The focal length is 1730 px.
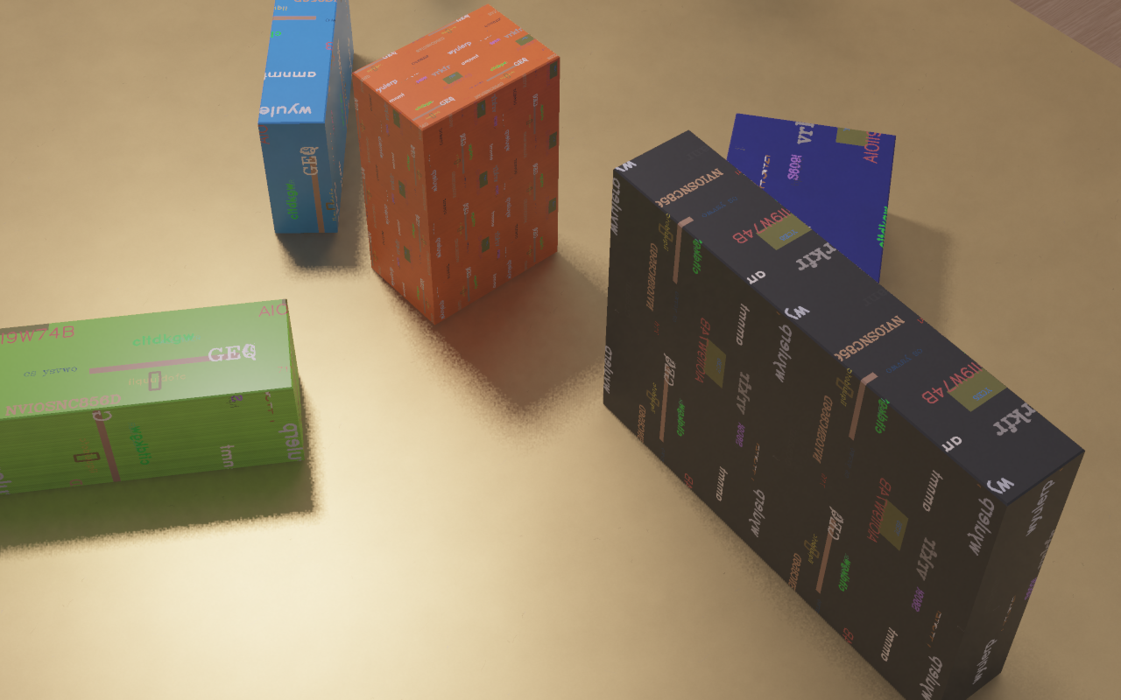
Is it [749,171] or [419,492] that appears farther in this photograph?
[749,171]

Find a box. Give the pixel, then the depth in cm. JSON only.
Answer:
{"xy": [828, 422], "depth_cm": 81.9}

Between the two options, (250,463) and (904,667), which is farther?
(250,463)

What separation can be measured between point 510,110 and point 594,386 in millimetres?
170

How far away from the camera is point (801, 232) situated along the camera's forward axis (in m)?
0.843

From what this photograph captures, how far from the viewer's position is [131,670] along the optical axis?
88.8 cm

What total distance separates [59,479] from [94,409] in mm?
62

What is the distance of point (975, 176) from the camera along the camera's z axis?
3.761ft

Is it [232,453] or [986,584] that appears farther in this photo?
[232,453]

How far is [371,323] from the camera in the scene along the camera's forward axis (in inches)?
41.42

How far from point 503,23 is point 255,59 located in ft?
0.947

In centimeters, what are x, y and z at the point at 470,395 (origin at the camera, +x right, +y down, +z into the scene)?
(-5.3, 2.7, 101.4)

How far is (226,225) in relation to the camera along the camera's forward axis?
43.61 inches

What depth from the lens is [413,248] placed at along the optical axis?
1.019 metres

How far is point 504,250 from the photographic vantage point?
1054 mm

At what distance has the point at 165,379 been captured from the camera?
936mm

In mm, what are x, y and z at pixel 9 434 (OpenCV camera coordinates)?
(-295, 45, 925)

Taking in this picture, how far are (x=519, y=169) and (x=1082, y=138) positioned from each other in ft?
1.348
